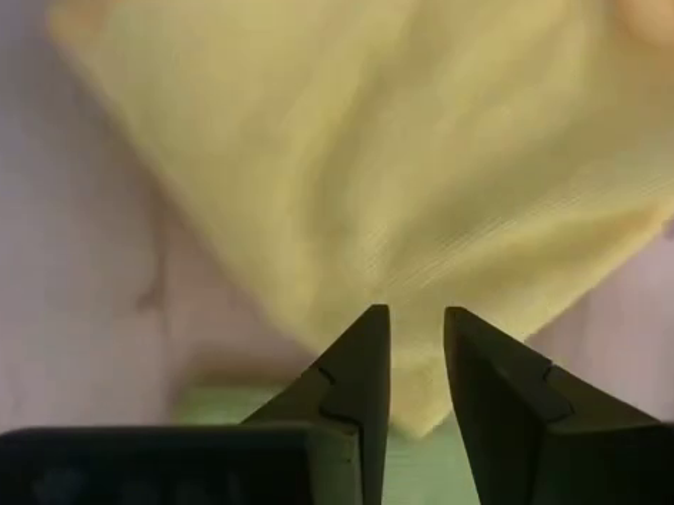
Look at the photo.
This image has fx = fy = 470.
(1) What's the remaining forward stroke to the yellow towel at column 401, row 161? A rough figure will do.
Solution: About 4 cm, forward only.
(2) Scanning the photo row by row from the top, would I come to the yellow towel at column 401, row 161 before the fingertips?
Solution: Yes.
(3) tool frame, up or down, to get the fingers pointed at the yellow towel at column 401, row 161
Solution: It's up in the gripper's frame.
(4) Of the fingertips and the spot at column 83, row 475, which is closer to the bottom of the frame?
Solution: The spot at column 83, row 475 is nearer the bottom of the frame than the fingertips.
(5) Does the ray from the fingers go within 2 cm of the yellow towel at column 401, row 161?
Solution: no
